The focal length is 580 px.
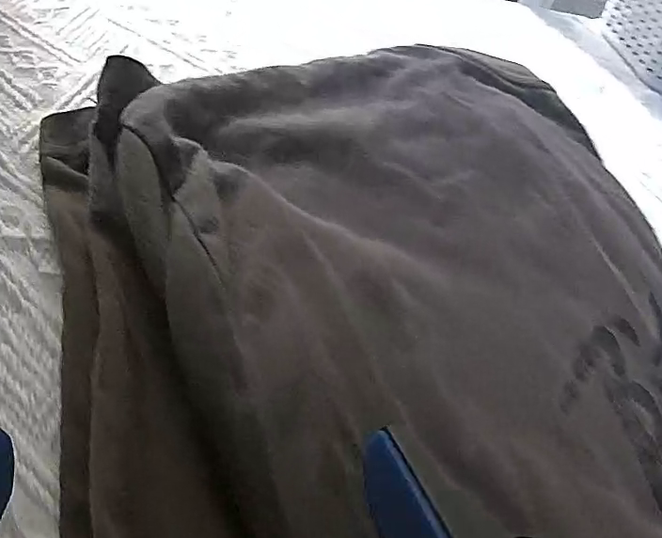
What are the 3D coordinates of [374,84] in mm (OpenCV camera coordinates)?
(20, -73, 225)

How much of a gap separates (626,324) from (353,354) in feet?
0.377

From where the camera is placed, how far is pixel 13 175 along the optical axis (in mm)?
167

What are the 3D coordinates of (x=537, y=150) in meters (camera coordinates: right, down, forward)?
(0.087, -0.048, 0.227)

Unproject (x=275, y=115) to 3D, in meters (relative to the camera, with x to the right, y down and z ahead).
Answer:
(-0.018, -0.052, 0.192)

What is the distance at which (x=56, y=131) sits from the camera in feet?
0.572

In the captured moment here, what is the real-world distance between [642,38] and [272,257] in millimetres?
443

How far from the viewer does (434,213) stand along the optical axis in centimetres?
19.4

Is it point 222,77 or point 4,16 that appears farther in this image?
point 4,16

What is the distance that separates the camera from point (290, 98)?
0.202 m

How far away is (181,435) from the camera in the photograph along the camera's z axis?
125mm

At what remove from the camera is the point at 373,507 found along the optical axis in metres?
0.106

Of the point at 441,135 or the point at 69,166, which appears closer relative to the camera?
the point at 69,166

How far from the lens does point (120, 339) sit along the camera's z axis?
0.131 m

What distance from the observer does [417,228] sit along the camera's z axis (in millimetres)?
188

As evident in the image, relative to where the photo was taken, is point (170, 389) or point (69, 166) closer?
point (170, 389)

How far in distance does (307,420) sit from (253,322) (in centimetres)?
2.6

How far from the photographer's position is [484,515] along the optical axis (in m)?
0.088

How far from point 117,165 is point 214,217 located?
0.110 ft

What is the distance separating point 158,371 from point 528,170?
0.160 m

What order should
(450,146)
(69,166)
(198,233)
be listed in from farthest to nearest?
(450,146)
(69,166)
(198,233)

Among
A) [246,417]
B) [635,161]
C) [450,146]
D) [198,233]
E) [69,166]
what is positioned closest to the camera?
[246,417]

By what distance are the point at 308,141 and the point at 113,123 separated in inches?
2.53
